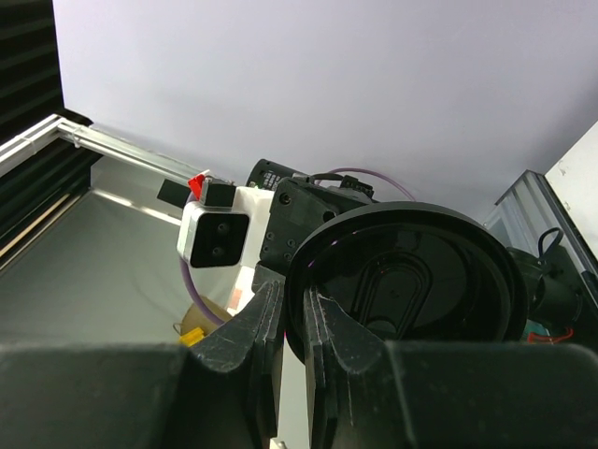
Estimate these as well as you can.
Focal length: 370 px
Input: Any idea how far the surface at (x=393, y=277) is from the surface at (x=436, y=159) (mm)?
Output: About 618 mm.
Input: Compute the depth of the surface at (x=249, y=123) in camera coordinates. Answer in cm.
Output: About 72.4 cm.
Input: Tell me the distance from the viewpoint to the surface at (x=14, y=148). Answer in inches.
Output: About 28.7 in.
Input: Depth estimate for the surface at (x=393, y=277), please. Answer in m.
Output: About 0.145 m.
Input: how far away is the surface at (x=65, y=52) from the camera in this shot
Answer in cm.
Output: About 70.3 cm.
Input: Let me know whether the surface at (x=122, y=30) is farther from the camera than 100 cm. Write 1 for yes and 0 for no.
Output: 0
